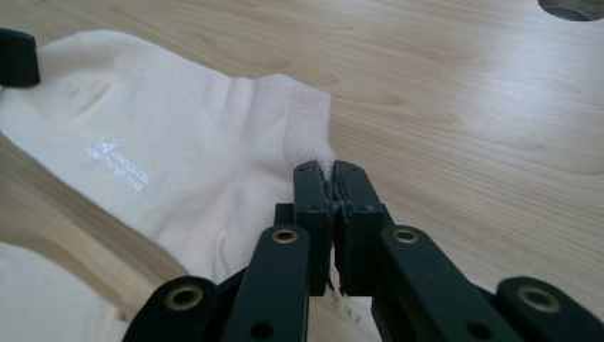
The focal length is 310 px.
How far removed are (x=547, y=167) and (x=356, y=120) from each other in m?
0.11

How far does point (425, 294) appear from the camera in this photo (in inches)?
2.09

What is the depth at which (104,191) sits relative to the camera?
0.13 m

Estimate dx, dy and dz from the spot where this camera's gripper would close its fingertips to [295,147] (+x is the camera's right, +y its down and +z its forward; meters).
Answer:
(-0.011, -0.015, 0.000)

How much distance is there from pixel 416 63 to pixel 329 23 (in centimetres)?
8.6

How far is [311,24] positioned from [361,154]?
14.3cm

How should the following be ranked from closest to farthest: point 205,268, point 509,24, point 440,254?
point 440,254 → point 205,268 → point 509,24

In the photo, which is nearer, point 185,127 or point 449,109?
point 185,127

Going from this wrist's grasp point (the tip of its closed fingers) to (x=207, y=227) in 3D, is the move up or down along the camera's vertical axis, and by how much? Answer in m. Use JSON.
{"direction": "down", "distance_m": 0.018}

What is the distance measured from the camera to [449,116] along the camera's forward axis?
7.78 inches

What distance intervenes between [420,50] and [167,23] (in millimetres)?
228

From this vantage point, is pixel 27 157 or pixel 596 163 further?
pixel 27 157

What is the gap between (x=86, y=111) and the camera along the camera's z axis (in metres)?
0.15

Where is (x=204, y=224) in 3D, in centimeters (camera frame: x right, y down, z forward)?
(-4.3, 2.4, 13.7)

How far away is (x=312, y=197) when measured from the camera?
8.2cm

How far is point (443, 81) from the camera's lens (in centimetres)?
21.5

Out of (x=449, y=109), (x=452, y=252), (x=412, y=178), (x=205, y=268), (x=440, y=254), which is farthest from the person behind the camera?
(x=449, y=109)

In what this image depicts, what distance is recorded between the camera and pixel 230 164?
136 millimetres

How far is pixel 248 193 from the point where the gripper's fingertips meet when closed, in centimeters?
3.7

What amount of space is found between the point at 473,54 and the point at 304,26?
13.7 cm

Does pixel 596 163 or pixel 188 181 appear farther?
pixel 596 163

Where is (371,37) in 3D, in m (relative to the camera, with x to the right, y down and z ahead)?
(0.056, -0.107, 0.250)

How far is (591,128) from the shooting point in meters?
0.18

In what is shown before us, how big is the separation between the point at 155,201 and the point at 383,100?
15.5cm

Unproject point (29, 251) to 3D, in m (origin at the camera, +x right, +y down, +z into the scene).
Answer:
(-0.152, 0.045, 0.171)

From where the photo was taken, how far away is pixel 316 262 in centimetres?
7.7

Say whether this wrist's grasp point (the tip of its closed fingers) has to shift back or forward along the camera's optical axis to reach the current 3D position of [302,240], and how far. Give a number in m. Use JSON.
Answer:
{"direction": "back", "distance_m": 0.044}
